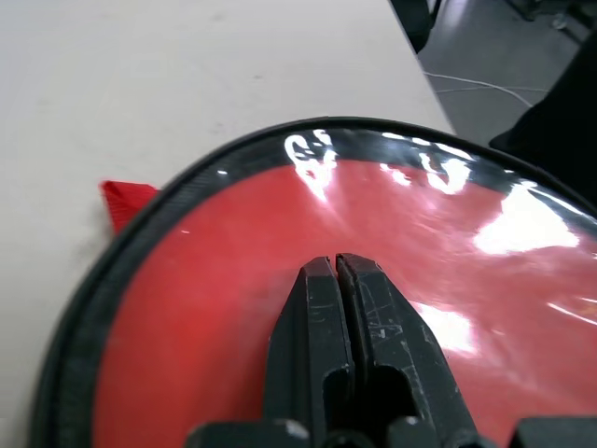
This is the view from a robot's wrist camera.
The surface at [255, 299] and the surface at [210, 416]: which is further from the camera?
the surface at [255, 299]

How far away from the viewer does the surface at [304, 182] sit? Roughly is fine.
about 5 in

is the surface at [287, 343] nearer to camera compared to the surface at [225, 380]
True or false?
true

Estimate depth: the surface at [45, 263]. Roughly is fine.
about 5 in

